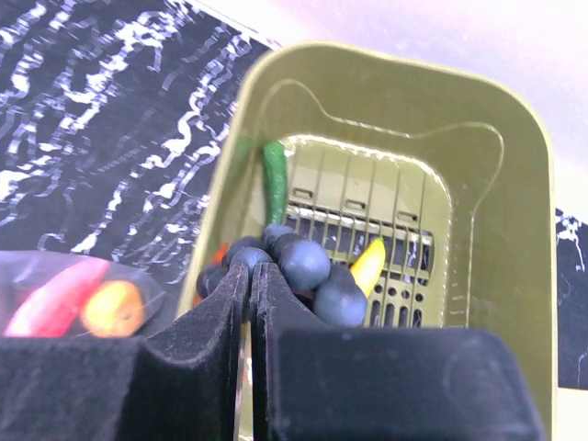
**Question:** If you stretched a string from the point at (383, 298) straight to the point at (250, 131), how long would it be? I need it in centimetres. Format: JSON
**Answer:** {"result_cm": 23.2}

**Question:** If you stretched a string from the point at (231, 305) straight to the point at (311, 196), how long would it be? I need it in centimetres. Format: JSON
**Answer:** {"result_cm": 38.0}

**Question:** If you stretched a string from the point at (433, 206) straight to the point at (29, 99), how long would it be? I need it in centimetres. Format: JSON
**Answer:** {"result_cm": 52.1}

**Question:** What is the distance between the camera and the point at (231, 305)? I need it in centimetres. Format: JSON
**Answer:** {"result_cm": 9.9}

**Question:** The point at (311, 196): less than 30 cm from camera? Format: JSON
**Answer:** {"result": false}

